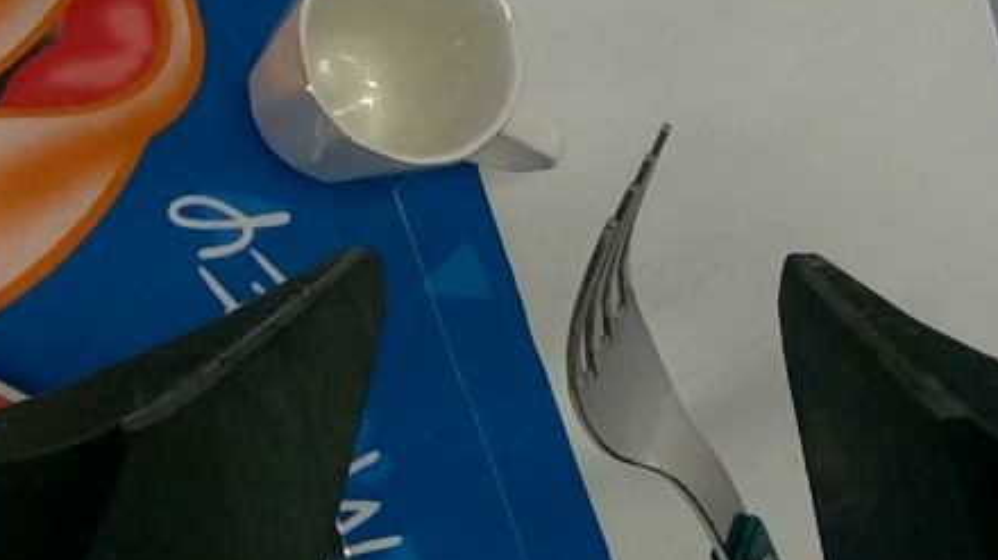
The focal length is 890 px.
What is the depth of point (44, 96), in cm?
33.6
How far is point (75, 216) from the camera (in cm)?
33.7
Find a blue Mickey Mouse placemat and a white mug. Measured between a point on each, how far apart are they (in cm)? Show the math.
Blue Mickey Mouse placemat: at (470, 527), depth ≈ 40.9 cm
White mug: at (388, 73), depth ≈ 39.1 cm
Difference in the image plane ≈ 21.1 cm
Depth difference = 40.9 - 39.1 = 1.8 cm
Distance = √(difference in the image plane² + depth difference²) = √(21.1² + 1.8²) = 21.2 cm
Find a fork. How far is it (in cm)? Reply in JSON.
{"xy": [631, 413], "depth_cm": 15.5}
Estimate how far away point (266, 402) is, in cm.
10.0
